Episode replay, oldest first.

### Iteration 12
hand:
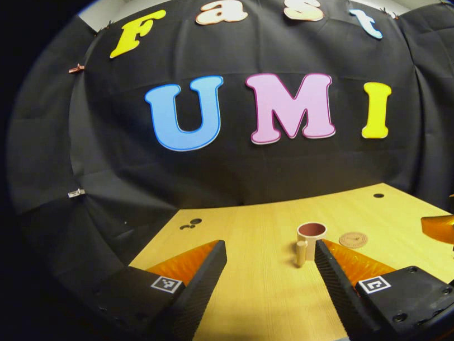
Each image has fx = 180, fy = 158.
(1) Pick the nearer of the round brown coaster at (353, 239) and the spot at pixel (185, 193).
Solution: The round brown coaster at (353, 239) is in front.
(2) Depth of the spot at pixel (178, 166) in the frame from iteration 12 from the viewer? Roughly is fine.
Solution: Estimated at 30 in.

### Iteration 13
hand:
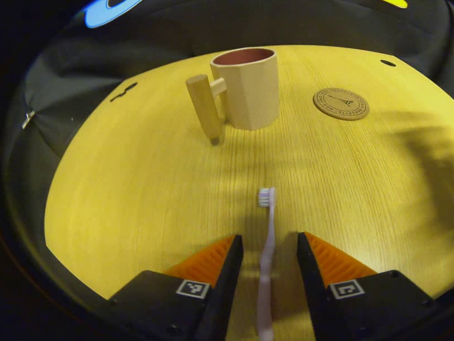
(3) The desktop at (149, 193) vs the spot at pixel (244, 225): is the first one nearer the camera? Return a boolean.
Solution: False
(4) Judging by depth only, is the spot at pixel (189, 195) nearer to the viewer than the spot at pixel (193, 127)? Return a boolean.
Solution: True
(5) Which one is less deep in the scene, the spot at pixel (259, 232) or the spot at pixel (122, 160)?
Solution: The spot at pixel (259, 232) is closer to the camera.
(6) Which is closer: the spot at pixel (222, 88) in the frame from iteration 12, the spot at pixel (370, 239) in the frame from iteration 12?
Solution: the spot at pixel (370, 239) in the frame from iteration 12
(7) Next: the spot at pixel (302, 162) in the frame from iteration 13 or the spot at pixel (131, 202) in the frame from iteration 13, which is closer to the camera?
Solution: The spot at pixel (302, 162) in the frame from iteration 13 is in front.
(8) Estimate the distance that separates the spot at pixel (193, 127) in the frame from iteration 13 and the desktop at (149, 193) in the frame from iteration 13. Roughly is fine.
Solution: They're about 5 in apart.
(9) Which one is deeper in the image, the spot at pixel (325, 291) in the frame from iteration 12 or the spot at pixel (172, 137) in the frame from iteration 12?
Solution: Probably the spot at pixel (172, 137) in the frame from iteration 12.
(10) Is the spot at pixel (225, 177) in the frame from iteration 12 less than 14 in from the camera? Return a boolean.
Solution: False
